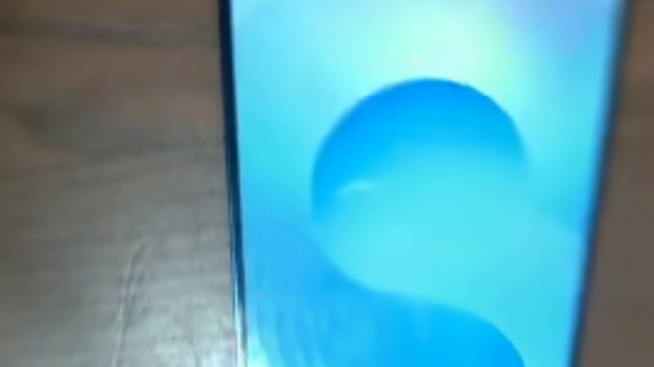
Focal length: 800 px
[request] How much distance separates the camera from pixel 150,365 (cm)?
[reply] 17.2 cm.
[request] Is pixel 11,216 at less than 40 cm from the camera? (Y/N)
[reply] Y.
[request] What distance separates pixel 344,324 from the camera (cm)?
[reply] 16.5 cm.
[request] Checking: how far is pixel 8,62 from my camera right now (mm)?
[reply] 147 mm.
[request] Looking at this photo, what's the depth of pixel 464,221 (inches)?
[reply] 6.4 in.
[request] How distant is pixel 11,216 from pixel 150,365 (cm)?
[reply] 4.5 cm.
